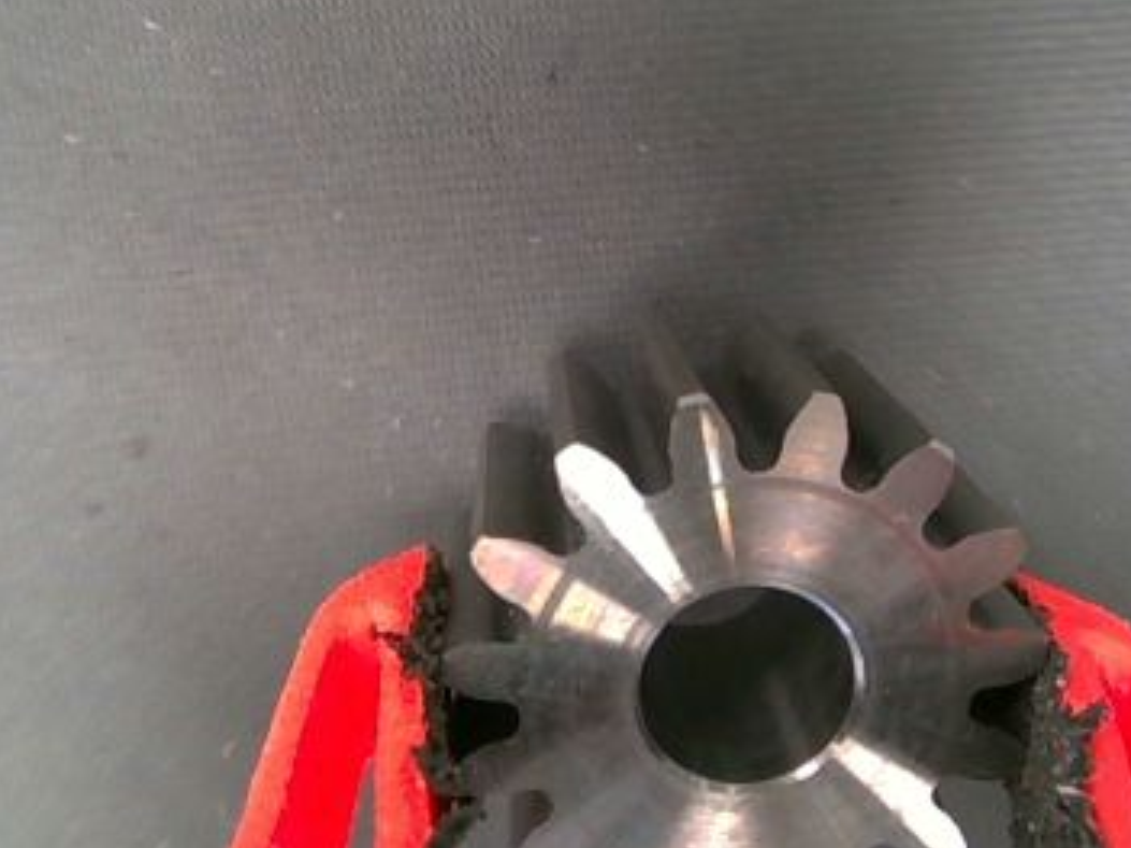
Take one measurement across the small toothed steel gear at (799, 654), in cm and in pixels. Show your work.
True span ~ 3.3 cm
Endpoints: (498, 594), (982, 691)
Span in pixels = sqrt((982 - 498)**2 + (691 - 594)**2) = 494 px
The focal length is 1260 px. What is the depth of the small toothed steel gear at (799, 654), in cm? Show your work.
Distance = focal length * true span / span in pixels = 1260 * 3.3 / 494 = 8.4 cm
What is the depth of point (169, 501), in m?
0.11
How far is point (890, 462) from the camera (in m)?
0.09
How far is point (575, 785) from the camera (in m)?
0.08
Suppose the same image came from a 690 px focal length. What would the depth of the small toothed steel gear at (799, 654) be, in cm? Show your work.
Distance = focal length * true span / span in pixels = 690 * 3.3 / 494 = 4.6 cm
